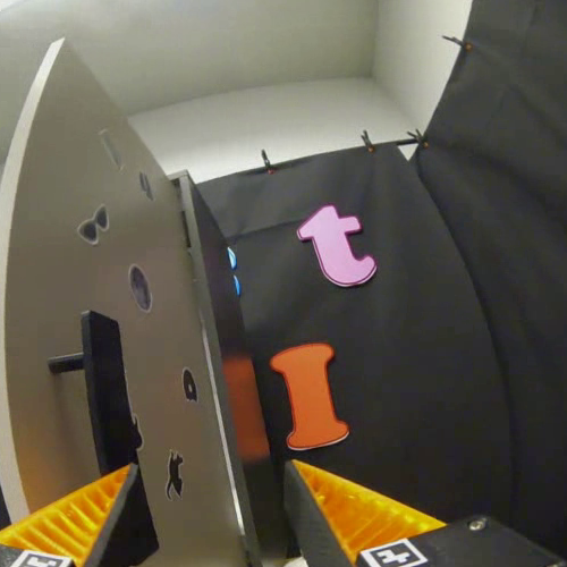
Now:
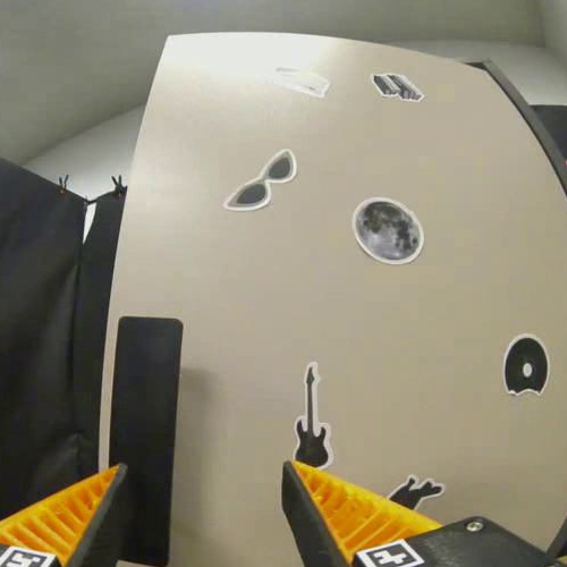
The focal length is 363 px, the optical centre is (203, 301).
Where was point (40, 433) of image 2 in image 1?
out of view
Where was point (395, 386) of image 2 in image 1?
hidden
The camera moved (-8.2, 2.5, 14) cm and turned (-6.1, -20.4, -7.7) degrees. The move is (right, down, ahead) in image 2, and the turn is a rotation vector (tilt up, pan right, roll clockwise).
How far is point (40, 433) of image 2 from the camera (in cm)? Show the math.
Same point in image 1: out of view, so can't triangulate
Depth by eye ~ 76.2 cm
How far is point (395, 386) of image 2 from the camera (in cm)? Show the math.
Same point in image 1: hidden, so can't triangulate
Depth by eye ~ 17.0 cm
